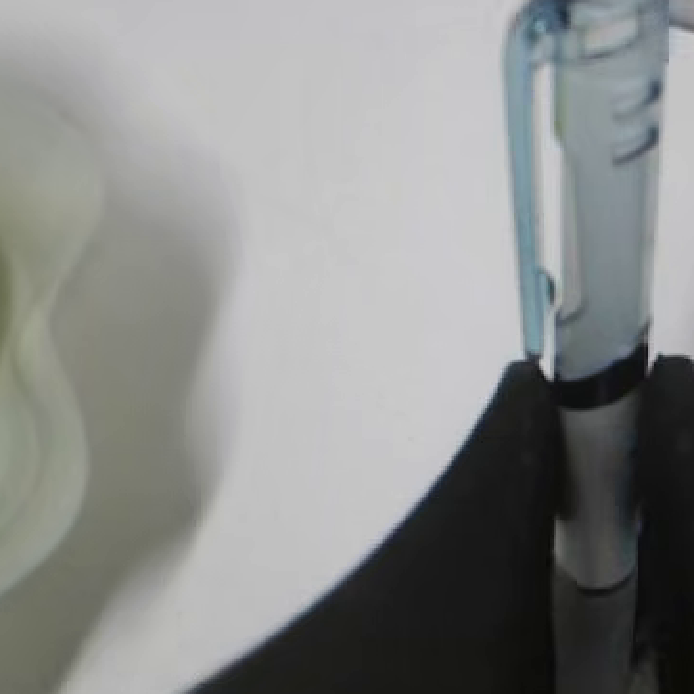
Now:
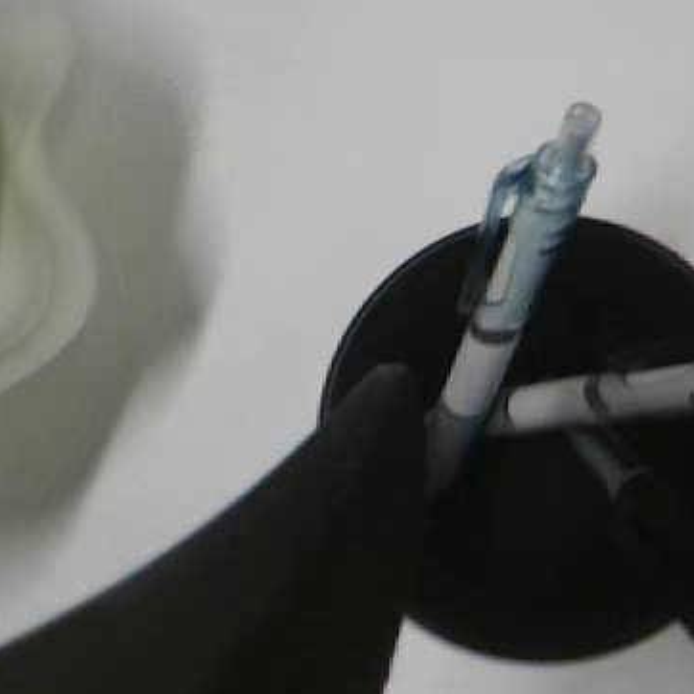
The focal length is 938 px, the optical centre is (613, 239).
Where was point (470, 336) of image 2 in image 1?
moved
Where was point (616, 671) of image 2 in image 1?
out of view
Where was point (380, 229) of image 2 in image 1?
[409, 423]
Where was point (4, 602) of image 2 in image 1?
out of view
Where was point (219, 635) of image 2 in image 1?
on the gripper
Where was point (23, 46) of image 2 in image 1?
[44, 203]
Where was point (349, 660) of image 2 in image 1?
on the gripper
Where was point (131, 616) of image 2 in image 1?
on the gripper
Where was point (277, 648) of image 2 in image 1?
on the gripper
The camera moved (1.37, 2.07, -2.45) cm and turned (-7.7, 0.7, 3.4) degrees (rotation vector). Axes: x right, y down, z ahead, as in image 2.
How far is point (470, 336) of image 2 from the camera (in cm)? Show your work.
Match in image 1: it moved, so can't triangulate
Depth ~ 18.6 cm
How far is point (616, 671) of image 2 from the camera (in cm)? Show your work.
Match in image 1: out of view, so can't triangulate
Depth ~ 25.2 cm
